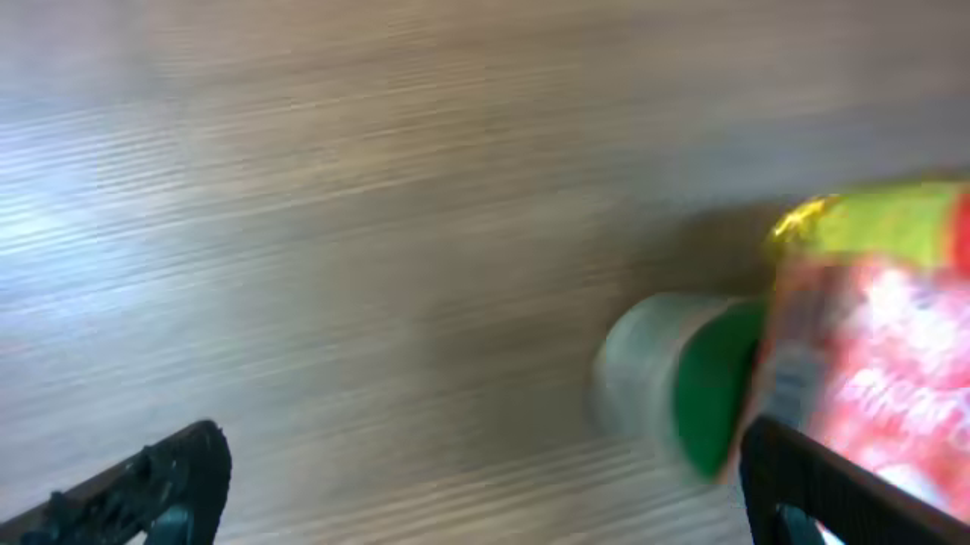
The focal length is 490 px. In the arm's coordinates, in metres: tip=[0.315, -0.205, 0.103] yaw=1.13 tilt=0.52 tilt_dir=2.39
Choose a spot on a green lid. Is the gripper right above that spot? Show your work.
Green lid: pixel (713, 380)
Where the gripper would land: (435, 362)
Error right in the picture ≈ 0.075 m
Error up in the picture ≈ 0.005 m, after correcting for the viewing angle (in raw pixels, the point is below the landing spot)
Picture right, in the arm's axes = (cos(yaw), sin(yaw)) = (cos(1.13), sin(1.13)) = (0.427, 0.904)
Picture up, in the arm's axes = (-sin(yaw), cos(yaw)) = (-0.904, 0.427)
Move = error right × picture right + error up × picture up = 0.075 × (0.427, 0.904) + 0.005 × (-0.904, 0.427) = (0.028, 0.070) m
Target = tip + move = (0.315, -0.205) + (0.028, 0.070) = (0.343, -0.135) m
Length of the move = √(0.028² + 0.070²) = 0.075 m
Lined up (within 0.02 m)? 0.075 ≥ 0.02, so no
